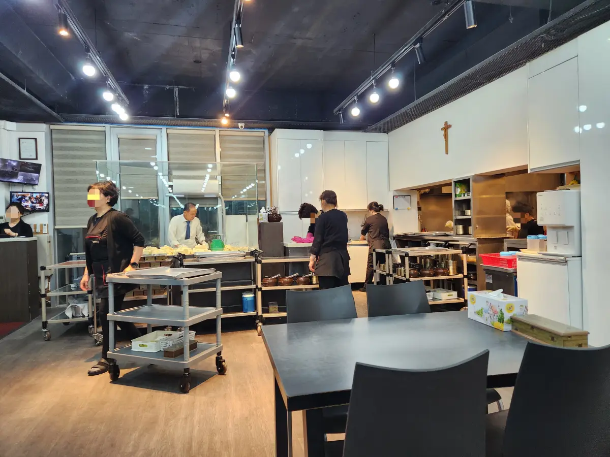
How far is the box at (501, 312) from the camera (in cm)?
180.2
